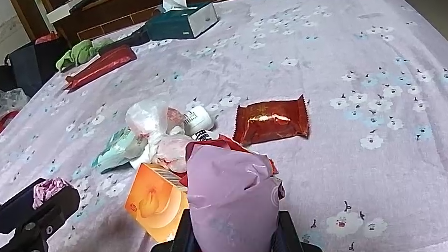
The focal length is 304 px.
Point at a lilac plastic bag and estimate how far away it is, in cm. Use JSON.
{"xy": [232, 195], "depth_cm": 10.6}
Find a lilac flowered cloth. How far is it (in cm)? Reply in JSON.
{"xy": [412, 76], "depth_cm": 31.6}
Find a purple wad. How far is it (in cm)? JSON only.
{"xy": [47, 187], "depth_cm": 17.9}
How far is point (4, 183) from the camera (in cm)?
39.8
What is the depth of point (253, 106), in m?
0.299
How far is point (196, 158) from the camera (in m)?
0.119
